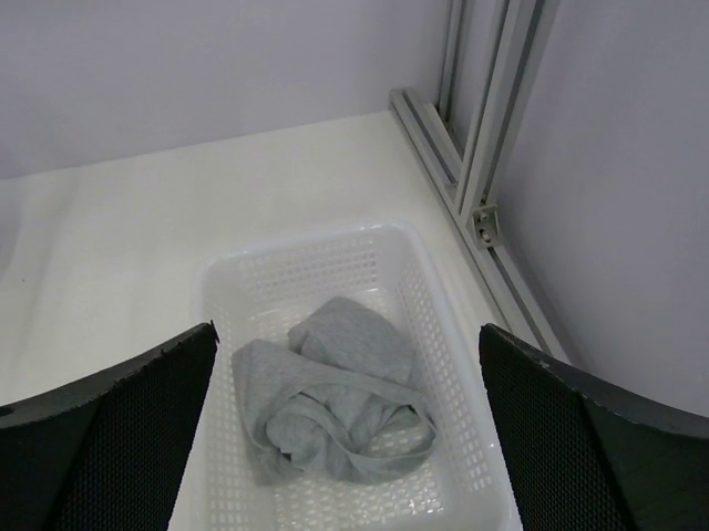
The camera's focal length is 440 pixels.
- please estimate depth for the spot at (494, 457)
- 0.370 m.
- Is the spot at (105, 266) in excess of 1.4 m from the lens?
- No.
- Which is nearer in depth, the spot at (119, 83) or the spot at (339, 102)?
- The spot at (119, 83).
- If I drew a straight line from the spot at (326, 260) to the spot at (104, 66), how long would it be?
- 0.452 m.
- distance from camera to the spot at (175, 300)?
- 0.593 m.
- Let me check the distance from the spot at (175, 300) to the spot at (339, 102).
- 0.437 m.
